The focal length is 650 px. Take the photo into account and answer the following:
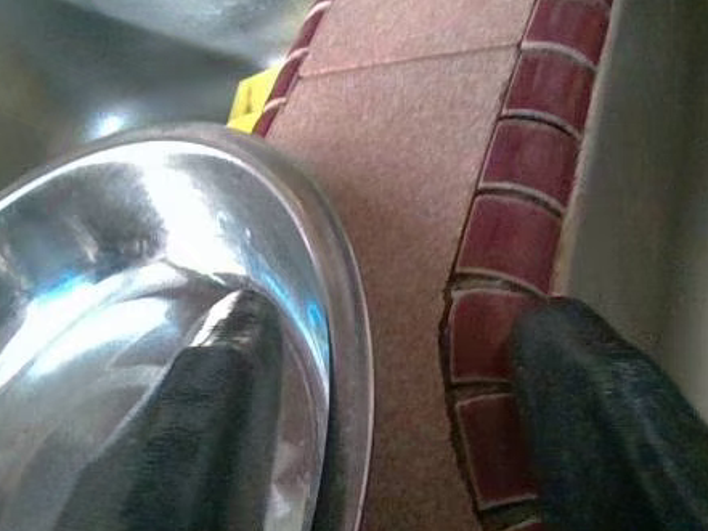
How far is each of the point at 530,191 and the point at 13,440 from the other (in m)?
0.146

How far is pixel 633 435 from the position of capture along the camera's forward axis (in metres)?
0.065

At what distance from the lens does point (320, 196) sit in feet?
0.403

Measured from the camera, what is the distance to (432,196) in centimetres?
13.0

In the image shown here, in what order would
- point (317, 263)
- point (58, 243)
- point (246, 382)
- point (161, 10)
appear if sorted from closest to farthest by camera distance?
point (246, 382)
point (317, 263)
point (58, 243)
point (161, 10)

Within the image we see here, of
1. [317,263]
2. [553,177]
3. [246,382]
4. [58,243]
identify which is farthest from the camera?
[58,243]

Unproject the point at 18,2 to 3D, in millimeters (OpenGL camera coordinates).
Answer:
(-243, 190, -467)

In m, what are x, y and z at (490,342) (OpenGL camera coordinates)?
(0.023, -0.013, -0.108)

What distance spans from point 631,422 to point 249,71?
0.429 metres

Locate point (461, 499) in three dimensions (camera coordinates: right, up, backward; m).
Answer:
(0.015, -0.034, -0.091)

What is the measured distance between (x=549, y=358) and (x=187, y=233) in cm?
10.1

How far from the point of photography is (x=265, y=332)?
9.8cm

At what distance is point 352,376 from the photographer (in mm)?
96

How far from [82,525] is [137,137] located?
0.112 m

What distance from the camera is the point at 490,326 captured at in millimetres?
110

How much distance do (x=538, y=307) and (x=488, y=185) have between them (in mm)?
30

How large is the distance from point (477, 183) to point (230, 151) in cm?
5.3

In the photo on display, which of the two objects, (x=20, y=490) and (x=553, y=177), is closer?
(x=553, y=177)

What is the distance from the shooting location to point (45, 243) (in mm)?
173

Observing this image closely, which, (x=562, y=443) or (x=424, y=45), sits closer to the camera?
(x=562, y=443)

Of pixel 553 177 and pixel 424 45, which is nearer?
pixel 553 177

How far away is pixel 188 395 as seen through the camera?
71 millimetres

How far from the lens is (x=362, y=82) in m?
0.163
